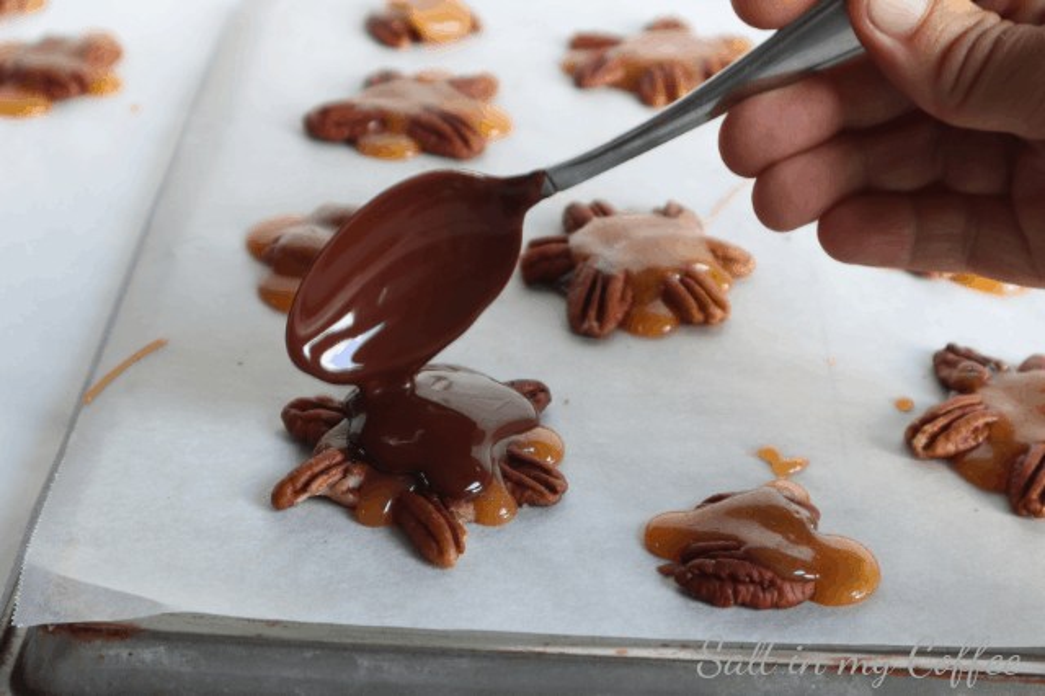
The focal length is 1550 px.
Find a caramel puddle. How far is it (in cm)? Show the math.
Position in the image: (773, 543)
Edges: (658, 515), (880, 574)
Size in pixels = √((880 − 658)² + (574 − 515)²) = 230 px
Actual size ≈ 4.8 cm
Distance from the camera = focal length × actual size / size in pixels = 1550 × 4.8 / 230 = 32.3 cm
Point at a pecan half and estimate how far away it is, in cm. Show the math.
Position in the image: (733, 579)
Edges: (662, 566), (810, 597)
Size in pixels = √((810 − 662)² + (597 − 566)²) = 151 px
Actual size ≈ 3.1 cm
Distance from the camera = focal length × actual size / size in pixels = 1550 × 3.1 / 151 = 31.8 cm
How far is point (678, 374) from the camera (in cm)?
37.9
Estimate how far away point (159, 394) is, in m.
0.357
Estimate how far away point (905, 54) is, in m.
0.300
